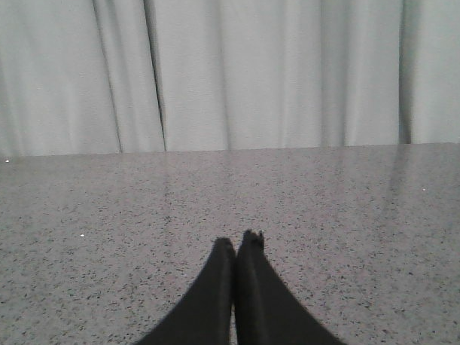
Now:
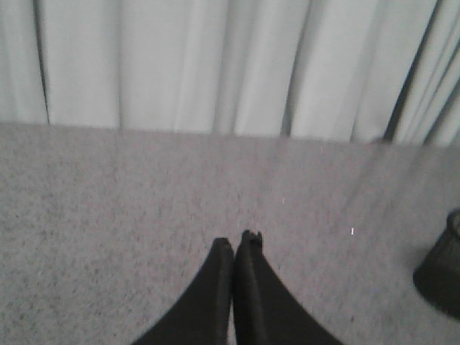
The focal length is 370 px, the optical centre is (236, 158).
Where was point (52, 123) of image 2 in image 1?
[168, 150]
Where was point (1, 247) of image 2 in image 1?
[129, 228]
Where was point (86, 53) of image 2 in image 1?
[196, 78]
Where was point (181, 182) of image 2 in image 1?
[298, 181]
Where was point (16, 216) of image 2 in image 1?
[141, 208]
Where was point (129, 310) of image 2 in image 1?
hidden
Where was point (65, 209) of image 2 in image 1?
[185, 202]
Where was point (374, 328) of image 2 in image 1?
out of view
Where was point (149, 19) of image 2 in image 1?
[249, 42]
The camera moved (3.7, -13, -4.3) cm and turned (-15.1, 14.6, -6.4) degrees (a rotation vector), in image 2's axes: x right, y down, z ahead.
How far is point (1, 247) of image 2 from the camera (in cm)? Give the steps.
In image 1: (129, 228)
Lens distortion: small
Corrected for the turn = (129, 228) rotated by (15.1, -14.6, 6.4) degrees = (15, 112)
Parallax in y = 112 - 247 = -135 px
Pixels from centre = 112 - 158 = -46 px
Depth = (focal length × move down - pixels from centre × move ahead) / parallax = (370 × (-13) - (-46) × (-4.3)) / (-135) = (-4810 - 197.8) / (-135) = -5007.8 / (-135) = 37.1 cm
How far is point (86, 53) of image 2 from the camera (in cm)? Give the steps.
In image 1: (196, 78)
Lens distortion: small
Corrected for the turn = (196, 78) rotated by (15.1, -14.6, 6.4) degrees = (103, -53)
Parallax in y = -53 - 53 = -106 px
Pixels from centre = -53 - 158 = -211 px
Depth = (focal length × move down - pixels from centre × move ahead) / parallax = (370 × (-13) - (-211) × (-4.3)) / (-106) = (-4810 - 907.3) / (-106) = -5717.3 / (-106) = 53.9 cm
